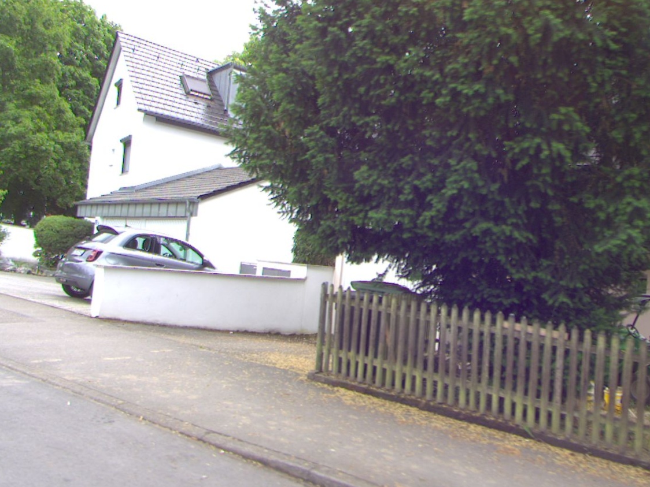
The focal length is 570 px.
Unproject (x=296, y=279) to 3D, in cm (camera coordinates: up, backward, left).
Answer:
(-76, -1264, 57)

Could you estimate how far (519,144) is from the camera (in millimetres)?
4648

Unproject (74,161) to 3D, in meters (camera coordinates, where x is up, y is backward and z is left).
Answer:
(3.85, -30.39, 12.04)

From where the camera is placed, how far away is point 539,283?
6.12m

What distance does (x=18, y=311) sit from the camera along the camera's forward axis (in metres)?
9.23

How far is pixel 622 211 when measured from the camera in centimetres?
485

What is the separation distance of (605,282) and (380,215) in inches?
126

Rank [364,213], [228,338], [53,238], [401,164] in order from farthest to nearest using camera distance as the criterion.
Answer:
[53,238]
[228,338]
[364,213]
[401,164]

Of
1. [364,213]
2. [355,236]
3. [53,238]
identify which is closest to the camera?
[364,213]

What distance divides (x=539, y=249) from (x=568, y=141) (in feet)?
5.62

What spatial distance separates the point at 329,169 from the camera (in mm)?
5940

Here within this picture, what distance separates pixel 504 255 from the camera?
568 cm

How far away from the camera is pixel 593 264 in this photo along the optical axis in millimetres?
5492

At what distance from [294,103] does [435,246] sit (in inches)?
87.6

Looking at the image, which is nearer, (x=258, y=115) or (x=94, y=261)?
(x=258, y=115)

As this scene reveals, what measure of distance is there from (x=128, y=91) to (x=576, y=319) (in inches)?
796

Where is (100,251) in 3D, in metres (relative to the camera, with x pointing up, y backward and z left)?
(-0.14, -11.30, 4.05)

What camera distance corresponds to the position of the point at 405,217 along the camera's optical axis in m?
5.67

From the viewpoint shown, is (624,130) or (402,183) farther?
(402,183)

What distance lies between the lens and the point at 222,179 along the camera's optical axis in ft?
59.1

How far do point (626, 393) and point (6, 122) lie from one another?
28603 mm

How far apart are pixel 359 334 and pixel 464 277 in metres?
1.69

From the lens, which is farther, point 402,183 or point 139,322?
point 139,322
